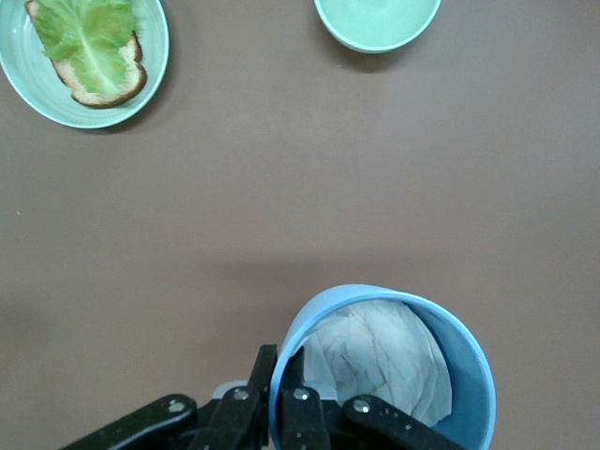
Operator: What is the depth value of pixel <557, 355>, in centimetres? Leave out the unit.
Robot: 47.3
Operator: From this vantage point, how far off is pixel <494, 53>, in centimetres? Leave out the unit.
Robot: 42.4
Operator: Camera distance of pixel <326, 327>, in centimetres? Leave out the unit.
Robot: 17.2
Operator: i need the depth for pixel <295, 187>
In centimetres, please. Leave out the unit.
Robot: 45.3
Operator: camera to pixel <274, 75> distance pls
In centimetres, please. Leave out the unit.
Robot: 43.5
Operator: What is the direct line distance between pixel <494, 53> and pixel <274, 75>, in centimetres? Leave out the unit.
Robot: 26.1
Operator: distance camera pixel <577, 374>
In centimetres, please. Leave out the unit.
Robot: 47.5
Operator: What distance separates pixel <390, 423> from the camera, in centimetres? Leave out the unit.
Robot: 10.0
